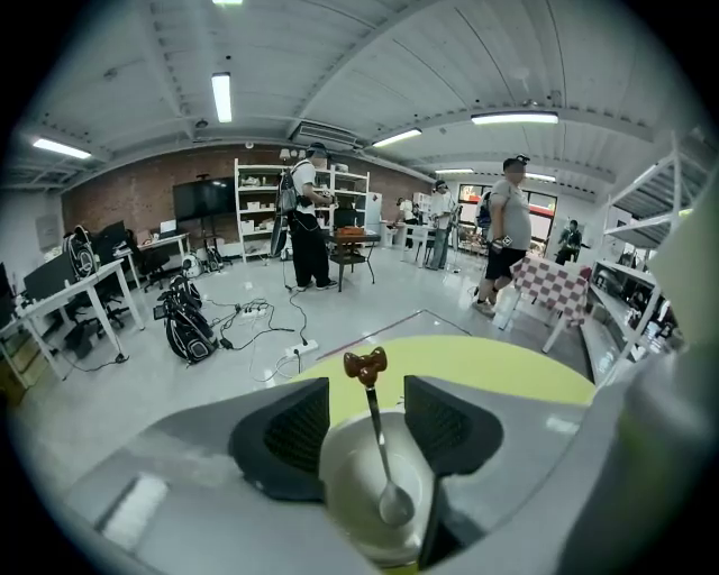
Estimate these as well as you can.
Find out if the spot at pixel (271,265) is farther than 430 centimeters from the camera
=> no
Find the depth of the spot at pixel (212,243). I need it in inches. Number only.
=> 103.0
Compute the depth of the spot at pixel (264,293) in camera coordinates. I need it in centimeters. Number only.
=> 182.3
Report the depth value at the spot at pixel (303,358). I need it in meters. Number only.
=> 1.078
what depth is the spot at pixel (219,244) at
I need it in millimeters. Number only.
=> 2695
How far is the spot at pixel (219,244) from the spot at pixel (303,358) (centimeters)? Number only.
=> 321.4
